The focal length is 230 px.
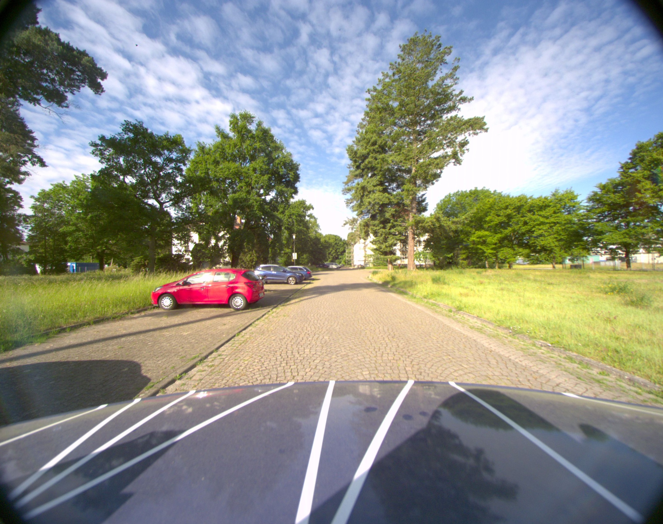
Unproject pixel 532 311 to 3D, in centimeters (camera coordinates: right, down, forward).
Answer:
(607, 141, 707)

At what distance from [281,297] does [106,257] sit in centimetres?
4618

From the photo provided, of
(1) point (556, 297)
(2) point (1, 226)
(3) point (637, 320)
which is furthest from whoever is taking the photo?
(2) point (1, 226)

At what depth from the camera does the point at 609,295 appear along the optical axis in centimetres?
964

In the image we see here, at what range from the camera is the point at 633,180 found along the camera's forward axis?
719 inches

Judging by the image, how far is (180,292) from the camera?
26.8ft

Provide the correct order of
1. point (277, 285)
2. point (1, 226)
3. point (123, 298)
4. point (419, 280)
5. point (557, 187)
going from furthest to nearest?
point (1, 226), point (557, 187), point (277, 285), point (419, 280), point (123, 298)

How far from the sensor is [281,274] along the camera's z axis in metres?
18.5

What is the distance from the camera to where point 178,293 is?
8.16 meters

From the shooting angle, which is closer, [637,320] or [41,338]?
[41,338]

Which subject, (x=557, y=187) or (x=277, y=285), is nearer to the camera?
(x=277, y=285)

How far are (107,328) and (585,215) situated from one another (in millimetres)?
35927

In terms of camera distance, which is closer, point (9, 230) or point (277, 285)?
point (277, 285)

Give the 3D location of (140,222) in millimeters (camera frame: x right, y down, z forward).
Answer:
(-22743, -4990, 27450)

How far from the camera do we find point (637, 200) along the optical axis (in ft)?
59.3

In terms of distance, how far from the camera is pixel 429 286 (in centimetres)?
1337

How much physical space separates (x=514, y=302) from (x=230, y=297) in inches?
418

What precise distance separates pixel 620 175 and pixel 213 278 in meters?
32.9

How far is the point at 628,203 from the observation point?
20.3 metres

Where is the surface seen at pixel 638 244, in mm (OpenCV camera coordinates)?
(27863, -1790, 21208)

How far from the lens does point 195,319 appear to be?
743 centimetres

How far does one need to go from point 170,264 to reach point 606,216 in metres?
53.0

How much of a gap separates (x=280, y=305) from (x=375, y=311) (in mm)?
4176
